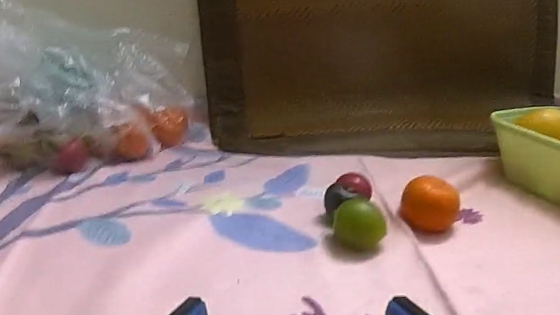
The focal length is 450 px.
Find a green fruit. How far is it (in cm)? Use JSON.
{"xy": [357, 223], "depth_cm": 25.2}
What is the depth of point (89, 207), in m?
0.288
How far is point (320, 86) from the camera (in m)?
0.437
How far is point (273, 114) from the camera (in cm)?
44.1
